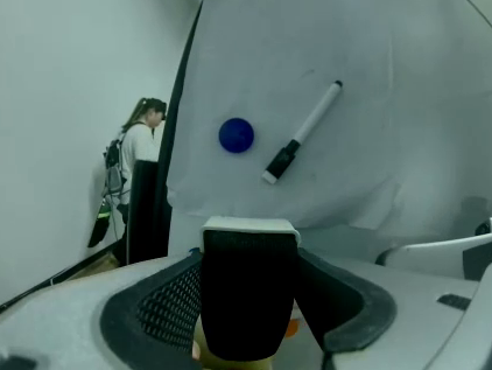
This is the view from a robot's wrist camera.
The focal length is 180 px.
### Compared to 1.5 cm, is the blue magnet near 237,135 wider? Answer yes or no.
Yes.

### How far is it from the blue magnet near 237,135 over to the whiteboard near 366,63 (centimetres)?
It's about 15.4 cm.

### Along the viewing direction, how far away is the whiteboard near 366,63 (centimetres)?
14.4 cm, roughly.

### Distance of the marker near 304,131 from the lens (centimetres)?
14.4 cm or so.

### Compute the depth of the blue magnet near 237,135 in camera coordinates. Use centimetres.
Around 14.5 cm.

